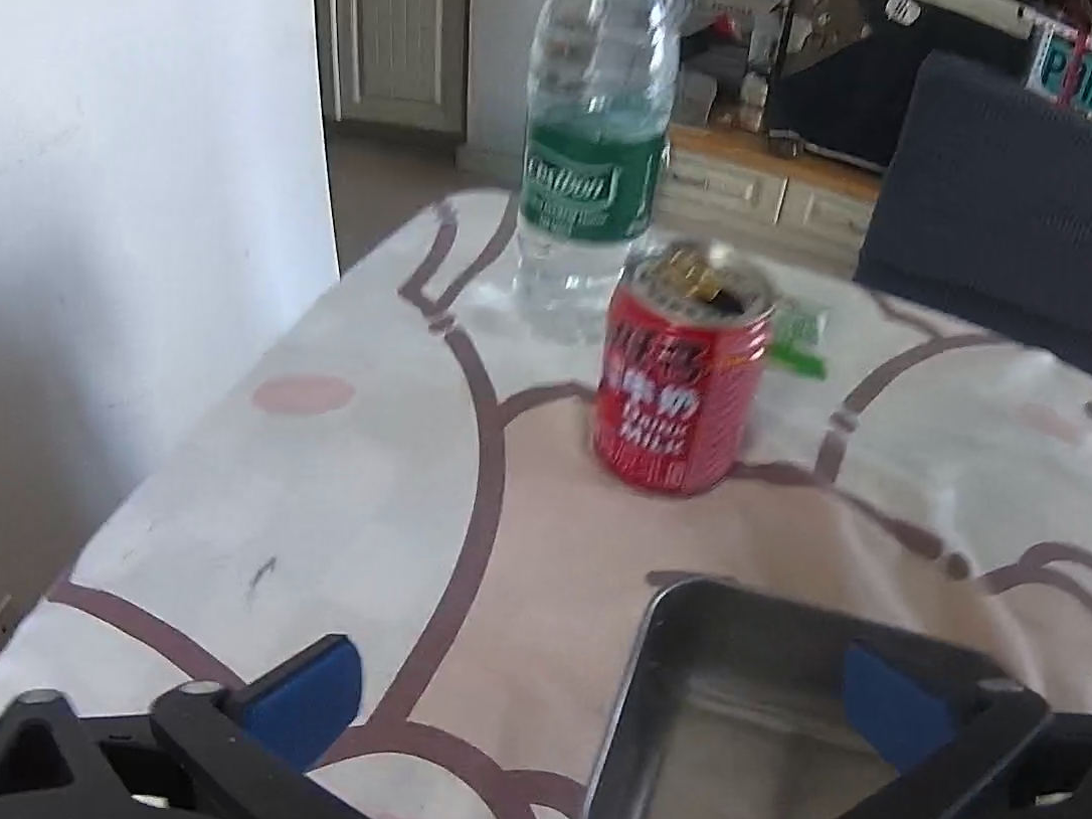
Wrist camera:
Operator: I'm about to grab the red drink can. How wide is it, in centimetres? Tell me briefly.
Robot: Somewhere near 6.2 centimetres.
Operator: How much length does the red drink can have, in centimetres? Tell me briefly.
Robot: around 10.6 centimetres
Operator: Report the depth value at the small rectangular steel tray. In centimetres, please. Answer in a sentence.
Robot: Its depth is about 25.2 centimetres.
